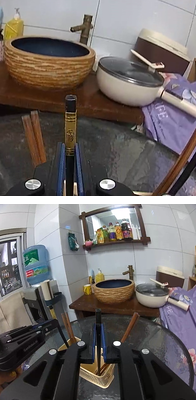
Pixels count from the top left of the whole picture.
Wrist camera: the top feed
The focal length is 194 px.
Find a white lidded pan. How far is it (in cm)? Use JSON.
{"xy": [128, 81], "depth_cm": 66.1}
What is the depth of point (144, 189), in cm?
39.0
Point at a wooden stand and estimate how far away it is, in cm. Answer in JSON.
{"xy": [8, 93], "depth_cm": 67.7}
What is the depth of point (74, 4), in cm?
95.0
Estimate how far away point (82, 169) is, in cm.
9.1
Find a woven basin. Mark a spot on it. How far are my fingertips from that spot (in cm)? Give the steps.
Where the fingertips would meet: pixel (70, 147), depth ≈ 13.1 cm
Woven basin: pixel (49, 61), depth ≈ 64.3 cm
Ahead = object depth − fingertip depth = 64.3 − 13.1 = 51.2 cm
Right of the fingertips ≈ -7.1 cm
Down from the fingertips ≈ -15.3 cm
Distance = √(ahead² + right² + down²) = √(51.2² + (-7.1)² + (-15.3)²) = 53.9 cm
